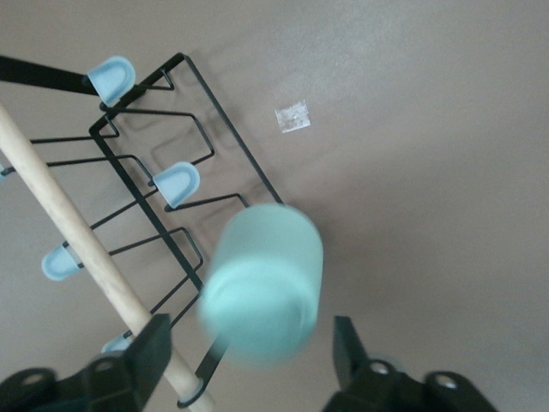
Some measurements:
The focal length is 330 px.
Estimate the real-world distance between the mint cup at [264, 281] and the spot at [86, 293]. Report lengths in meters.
0.317 m
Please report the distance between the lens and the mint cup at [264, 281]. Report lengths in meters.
0.192 m
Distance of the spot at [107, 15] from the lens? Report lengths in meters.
0.322 m
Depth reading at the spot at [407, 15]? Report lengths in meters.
0.277 m
